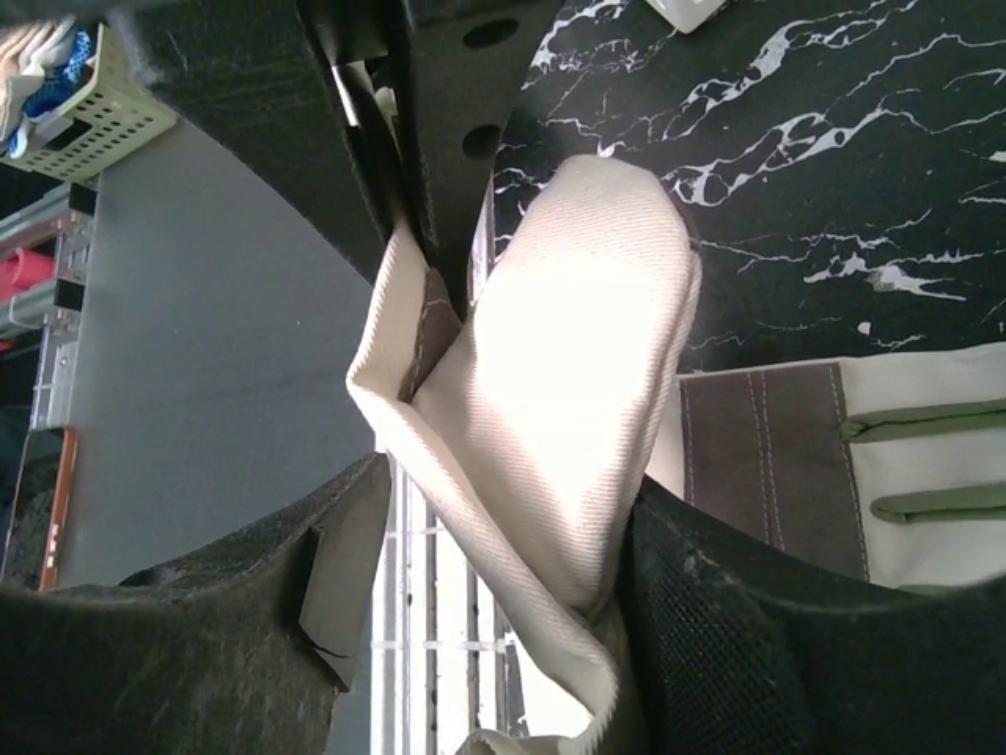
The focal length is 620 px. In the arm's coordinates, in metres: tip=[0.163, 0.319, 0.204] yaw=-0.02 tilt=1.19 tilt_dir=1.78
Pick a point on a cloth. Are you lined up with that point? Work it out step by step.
Cloth: pixel (528, 464)
Going straight down, the gripper lands at: (493, 465)
Gap right in the image: about 0.022 m
Gap up in the image: about -0.005 m
Image right, in the arm's axes = (cos(yaw), sin(yaw)) = (cos(-0.02), sin(-0.02)) = (1.000, -0.020)
Image up, in the arm's axes = (-sin(yaw), cos(yaw)) = (0.020, 1.000)
Move = gap right * image right + gap up * image up = 0.022 * (1.000, -0.020) + (-0.005) * (0.020, 1.000) = (0.022, -0.005) m
Target = tip + move = (0.163, 0.319) + (0.022, -0.005) = (0.185, 0.314) m
Distance to move = sqrt(0.022^2 + (-0.005)^2) = 0.023 m
Lined up (within 0.02 m)? 0.023 >= 0.02, so no
